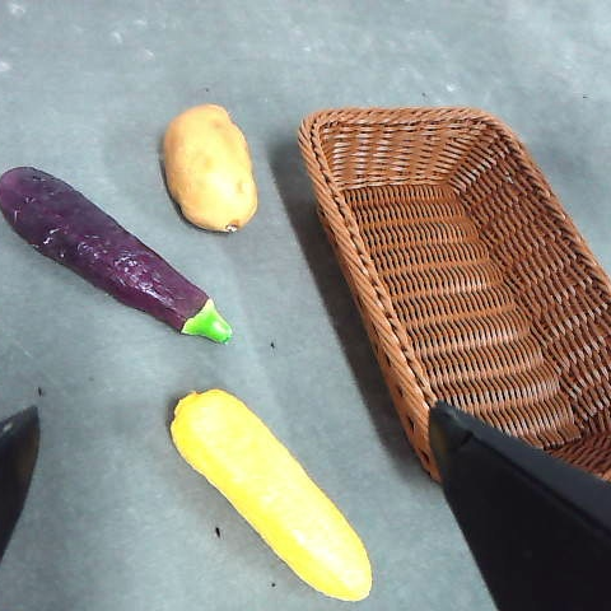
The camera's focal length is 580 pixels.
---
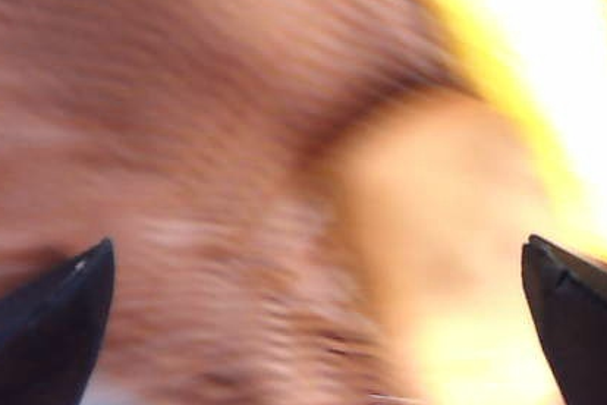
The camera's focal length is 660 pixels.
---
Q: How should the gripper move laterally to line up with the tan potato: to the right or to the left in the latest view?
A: right
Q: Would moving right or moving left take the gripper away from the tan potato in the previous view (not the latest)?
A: right
